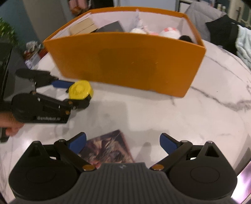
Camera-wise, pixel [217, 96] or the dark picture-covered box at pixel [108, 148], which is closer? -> dark picture-covered box at pixel [108, 148]
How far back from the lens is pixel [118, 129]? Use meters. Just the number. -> 0.191
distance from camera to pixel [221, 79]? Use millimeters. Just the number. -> 231
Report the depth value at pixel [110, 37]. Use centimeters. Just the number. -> 14.5
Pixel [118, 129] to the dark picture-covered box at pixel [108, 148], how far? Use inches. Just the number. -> 1.5
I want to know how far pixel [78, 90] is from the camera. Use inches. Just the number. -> 8.0
